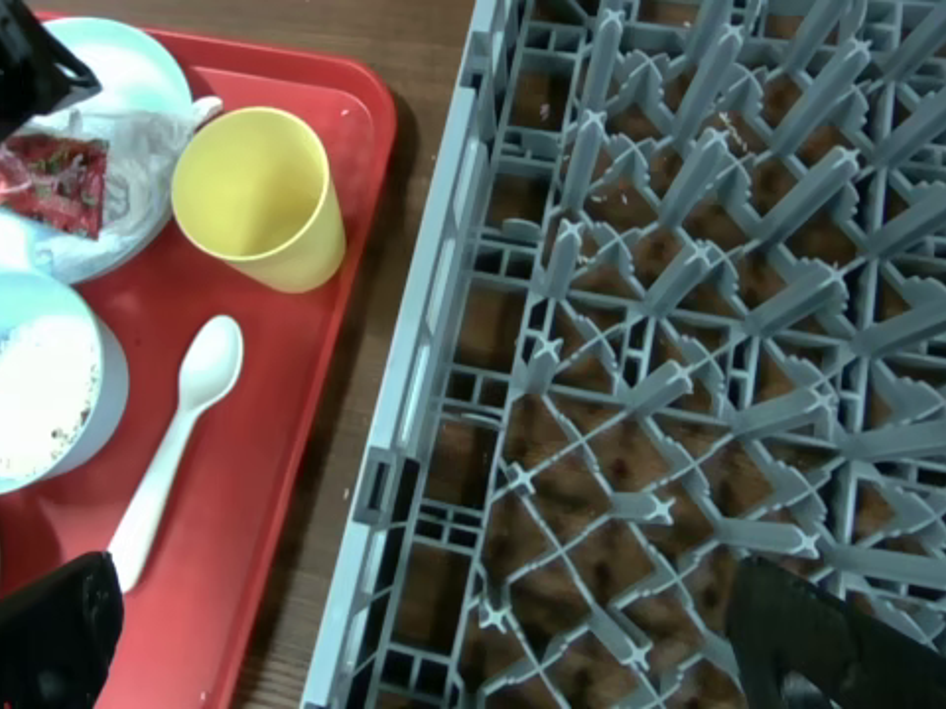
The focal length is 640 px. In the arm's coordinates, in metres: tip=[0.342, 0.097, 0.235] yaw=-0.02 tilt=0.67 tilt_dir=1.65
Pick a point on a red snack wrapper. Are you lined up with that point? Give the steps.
Red snack wrapper: pixel (46, 166)
Where the gripper would land if it went straight down: (461, 533)
Gap right in the image ≈ -0.236 m
Gap up in the image ≈ 0.199 m
Image right, in the arm's axes = (cos(yaw), sin(yaw)) = (cos(-0.02), sin(-0.02)) = (1.000, -0.020)
Image up, in the arm's axes = (-sin(yaw), cos(yaw)) = (0.020, 1.000)
Move = gap right * image right + gap up * image up = -0.236 * (1.000, -0.020) + 0.199 * (0.020, 1.000) = (-0.232, 0.204) m
Target = tip + move = (0.342, 0.097) + (-0.232, 0.204) = (0.110, 0.301) m
Length of the move = sqrt((-0.232)^2 + 0.204^2) = 0.309 m
Lined up (within 0.02 m)? 0.309 >= 0.02, so no
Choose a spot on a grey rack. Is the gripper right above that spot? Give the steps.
Grey rack: pixel (773, 268)
Where the gripper would land if it went straight down: (461, 533)
Gap right in the image ≈ 0.167 m
Gap up in the image ≈ 0.137 m
Image right, in the arm's axes = (cos(yaw), sin(yaw)) = (cos(-0.02), sin(-0.02)) = (1.000, -0.020)
Image up, in the arm's axes = (-sin(yaw), cos(yaw)) = (0.020, 1.000)
Move = gap right * image right + gap up * image up = 0.167 * (1.000, -0.020) + 0.137 * (0.020, 1.000) = (0.170, 0.134) m
Target = tip + move = (0.342, 0.097) + (0.170, 0.134) = (0.512, 0.231) m
Length of the move = sqrt(0.170^2 + 0.134^2) = 0.216 m
Lined up (within 0.02 m)? 0.216 >= 0.02, so no
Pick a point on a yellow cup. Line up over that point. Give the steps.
Yellow cup: pixel (253, 184)
Where the gripper would land if it went straight down: (461, 533)
Gap right in the image ≈ -0.106 m
Gap up in the image ≈ 0.174 m
Image right, in the arm's axes = (cos(yaw), sin(yaw)) = (cos(-0.02), sin(-0.02)) = (1.000, -0.020)
Image up, in the arm's axes = (-sin(yaw), cos(yaw)) = (0.020, 1.000)
Move = gap right * image right + gap up * image up = -0.106 * (1.000, -0.020) + 0.174 * (0.020, 1.000) = (-0.103, 0.176) m
Target = tip + move = (0.342, 0.097) + (-0.103, 0.176) = (0.239, 0.273) m
Length of the move = sqrt((-0.103)^2 + 0.176^2) = 0.204 m
Lined up to begin with (within 0.02 m)? 0.204 >= 0.02, so no
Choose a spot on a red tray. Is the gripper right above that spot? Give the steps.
Red tray: pixel (156, 298)
Where the gripper would land if it went straight down: (461, 533)
Gap right in the image ≈ -0.179 m
Gap up in the image ≈ 0.129 m
Image right, in the arm's axes = (cos(yaw), sin(yaw)) = (cos(-0.02), sin(-0.02)) = (1.000, -0.020)
Image up, in the arm's axes = (-sin(yaw), cos(yaw)) = (0.020, 1.000)
Move = gap right * image right + gap up * image up = -0.179 * (1.000, -0.020) + 0.129 * (0.020, 1.000) = (-0.176, 0.133) m
Target = tip + move = (0.342, 0.097) + (-0.176, 0.133) = (0.166, 0.230) m
Length of the move = sqrt((-0.176)^2 + 0.133^2) = 0.221 m
Lined up (within 0.02 m)? 0.221 >= 0.02, so no
